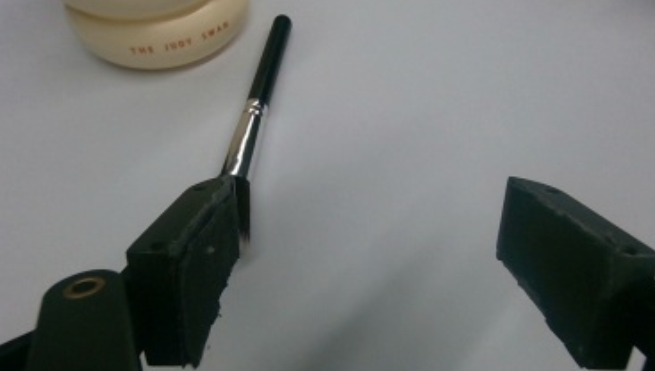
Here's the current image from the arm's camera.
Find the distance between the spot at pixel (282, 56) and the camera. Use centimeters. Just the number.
22.3
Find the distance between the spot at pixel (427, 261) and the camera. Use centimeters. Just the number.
16.6
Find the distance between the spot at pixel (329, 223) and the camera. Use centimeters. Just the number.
17.4
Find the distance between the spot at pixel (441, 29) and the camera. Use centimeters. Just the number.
24.4
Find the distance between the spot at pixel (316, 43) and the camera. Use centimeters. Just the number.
23.6
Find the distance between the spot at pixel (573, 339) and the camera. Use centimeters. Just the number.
7.3
